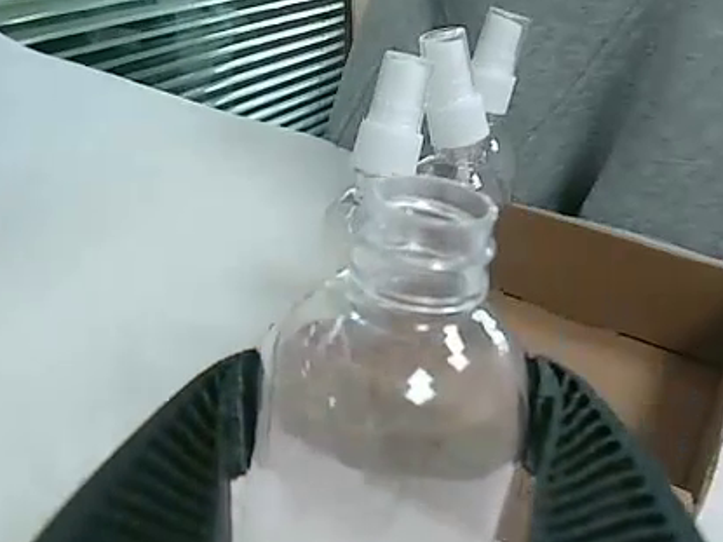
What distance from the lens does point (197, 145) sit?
555 millimetres

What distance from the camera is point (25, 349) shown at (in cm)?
35.9

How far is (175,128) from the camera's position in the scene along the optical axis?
0.580 metres

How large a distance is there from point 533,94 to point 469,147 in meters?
0.192

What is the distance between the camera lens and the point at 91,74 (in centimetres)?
66.4

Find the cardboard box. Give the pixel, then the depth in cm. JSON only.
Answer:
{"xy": [662, 325], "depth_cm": 36.5}

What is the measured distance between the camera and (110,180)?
503 millimetres

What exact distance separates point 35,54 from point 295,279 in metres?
0.414

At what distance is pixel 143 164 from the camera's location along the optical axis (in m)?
0.525

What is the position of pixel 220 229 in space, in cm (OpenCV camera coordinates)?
(-8.2, -2.4, 46.1)

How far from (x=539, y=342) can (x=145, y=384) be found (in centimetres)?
18.2

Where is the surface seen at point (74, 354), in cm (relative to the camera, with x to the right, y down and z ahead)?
(-12.8, 3.7, 35.9)

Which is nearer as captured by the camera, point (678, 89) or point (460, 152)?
point (460, 152)

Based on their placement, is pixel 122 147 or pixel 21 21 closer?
pixel 122 147

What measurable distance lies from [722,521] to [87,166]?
1.371 feet

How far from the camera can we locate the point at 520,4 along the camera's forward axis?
1.461 ft

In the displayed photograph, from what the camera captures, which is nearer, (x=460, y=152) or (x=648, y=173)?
(x=460, y=152)

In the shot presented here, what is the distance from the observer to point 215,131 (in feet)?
1.896

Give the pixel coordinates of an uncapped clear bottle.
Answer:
(392,443)
